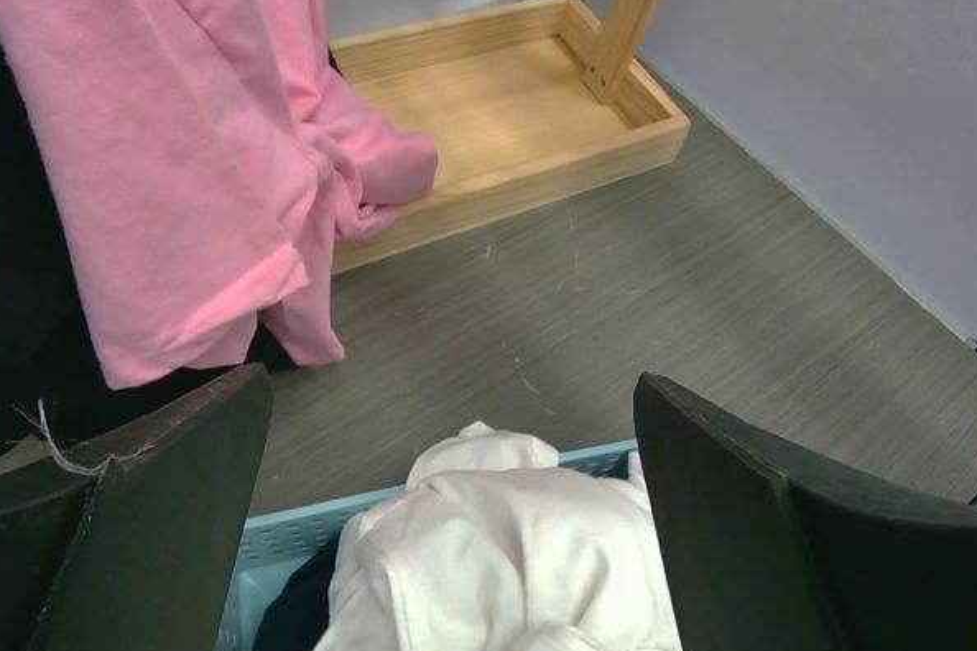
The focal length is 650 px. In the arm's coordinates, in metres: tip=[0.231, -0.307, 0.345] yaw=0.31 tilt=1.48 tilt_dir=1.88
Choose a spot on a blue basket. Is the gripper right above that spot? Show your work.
Blue basket: at (280, 541)
Where the gripper would land: (415, 560)
Gap right in the picture ≈ -0.080 m
Gap up in the picture ≈ 0.036 m
Picture right, in the arm's axes = (cos(yaw), sin(yaw)) = (cos(0.31), sin(0.31)) = (0.952, 0.305)
Picture up, in the arm's axes = (-sin(yaw), cos(yaw)) = (-0.305, 0.952)
Move = gap right × picture right + gap up × picture up = -0.080 × (0.952, 0.305) + 0.036 × (-0.305, 0.952) = (-0.087, 0.010) m
New position = tip + move = (0.231, -0.307) + (-0.087, 0.010) = (0.144, -0.297) m
Distance to move = √((-0.087)² + 0.010²) = 0.088 m
Lined up (within 0.02 m)? 0.088 ≥ 0.02, so no
